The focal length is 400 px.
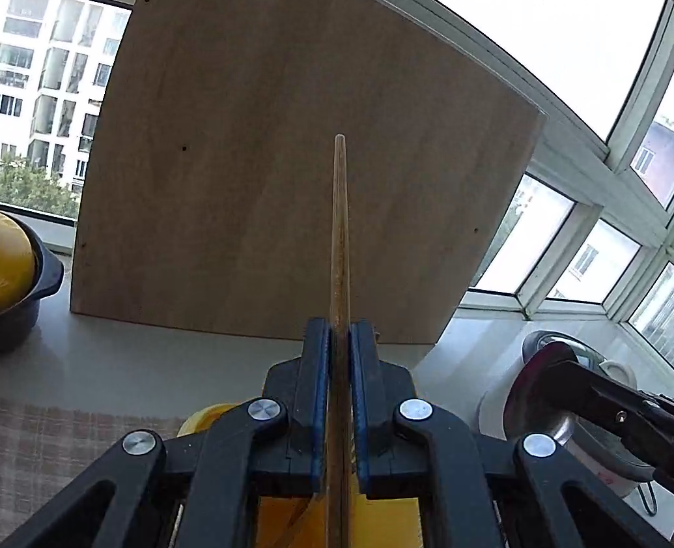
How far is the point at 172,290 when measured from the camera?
16.13 inches

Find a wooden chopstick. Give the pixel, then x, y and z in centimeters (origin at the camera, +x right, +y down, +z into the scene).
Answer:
[340,235], at (0.1, -1.4, 14.3)

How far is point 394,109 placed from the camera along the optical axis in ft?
1.33

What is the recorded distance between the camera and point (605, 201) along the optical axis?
768 mm

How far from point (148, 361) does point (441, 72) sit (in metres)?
0.45

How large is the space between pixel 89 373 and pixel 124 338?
6.5 cm

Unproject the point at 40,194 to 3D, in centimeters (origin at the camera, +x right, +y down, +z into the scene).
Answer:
(-38.3, -9.1, 40.6)

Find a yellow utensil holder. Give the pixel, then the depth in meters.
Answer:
(383, 537), 0.220 meters

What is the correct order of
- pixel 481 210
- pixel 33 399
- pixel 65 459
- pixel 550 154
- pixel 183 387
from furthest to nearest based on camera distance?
1. pixel 550 154
2. pixel 481 210
3. pixel 183 387
4. pixel 33 399
5. pixel 65 459

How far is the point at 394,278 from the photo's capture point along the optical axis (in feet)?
1.77

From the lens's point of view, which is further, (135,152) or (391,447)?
(135,152)

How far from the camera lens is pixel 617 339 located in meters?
1.19

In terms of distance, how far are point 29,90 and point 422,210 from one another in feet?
1.68

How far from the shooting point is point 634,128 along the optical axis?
2.265ft

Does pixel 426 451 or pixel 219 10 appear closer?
pixel 426 451

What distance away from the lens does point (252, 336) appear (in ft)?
1.61

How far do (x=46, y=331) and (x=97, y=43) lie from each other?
1.037 ft

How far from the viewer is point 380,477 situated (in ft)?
0.24

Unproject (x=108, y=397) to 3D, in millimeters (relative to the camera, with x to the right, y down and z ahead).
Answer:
(-212, 121, 320)
